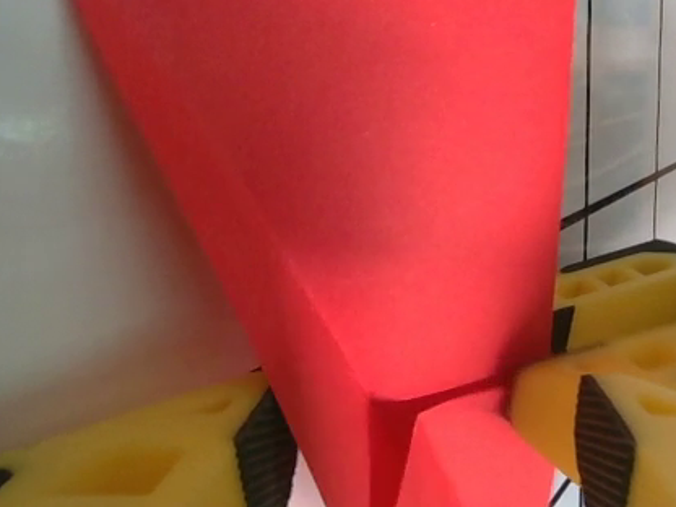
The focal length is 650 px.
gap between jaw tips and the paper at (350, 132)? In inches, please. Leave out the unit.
1.6
